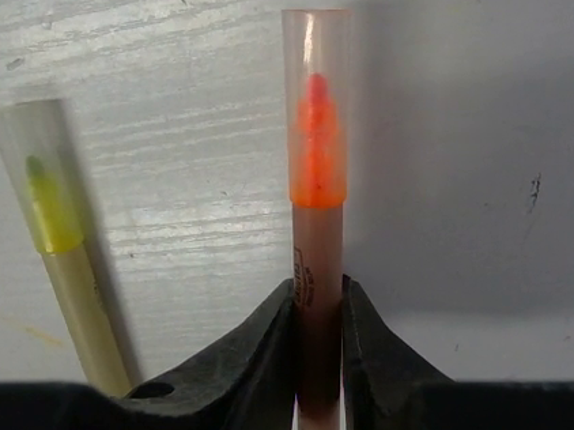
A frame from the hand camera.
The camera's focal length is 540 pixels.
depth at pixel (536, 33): 12 cm
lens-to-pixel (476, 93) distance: 12 cm
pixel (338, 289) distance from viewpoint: 12 cm
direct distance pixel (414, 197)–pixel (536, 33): 5 cm
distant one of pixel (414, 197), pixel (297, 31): pixel (414, 197)
